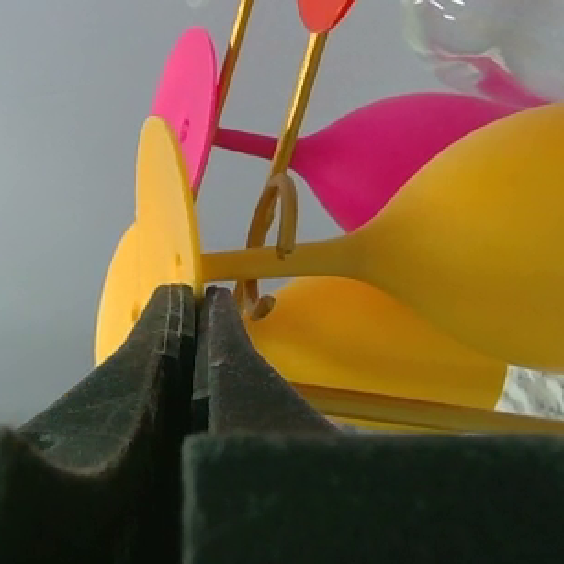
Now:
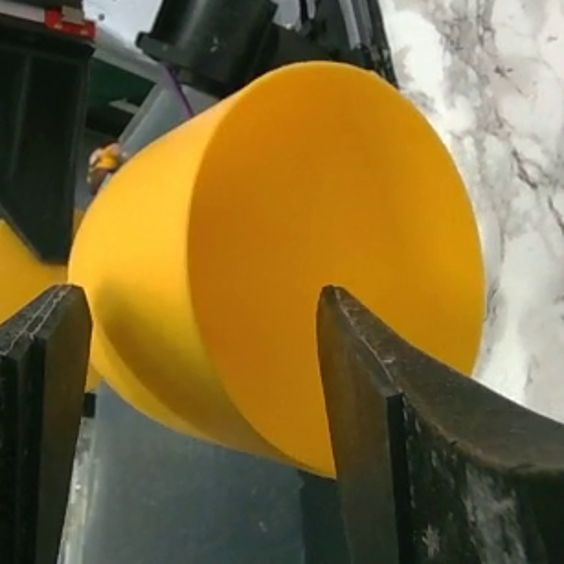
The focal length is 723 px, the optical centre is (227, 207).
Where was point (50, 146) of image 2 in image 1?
out of view
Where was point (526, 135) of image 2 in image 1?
out of view
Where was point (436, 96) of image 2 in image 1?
out of view
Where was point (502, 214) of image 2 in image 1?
out of view
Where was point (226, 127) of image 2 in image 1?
moved
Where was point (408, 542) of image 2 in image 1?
on the gripper
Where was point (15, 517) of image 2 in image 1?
on the gripper
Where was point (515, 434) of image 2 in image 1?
on the gripper
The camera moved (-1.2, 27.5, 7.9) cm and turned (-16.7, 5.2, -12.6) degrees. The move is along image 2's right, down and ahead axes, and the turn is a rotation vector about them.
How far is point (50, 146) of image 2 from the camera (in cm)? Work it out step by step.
Match in image 1: out of view, so can't triangulate
Depth ≈ 27.8 cm
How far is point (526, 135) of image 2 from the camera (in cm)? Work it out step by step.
Match in image 1: out of view, so can't triangulate
Depth ≈ 38.3 cm
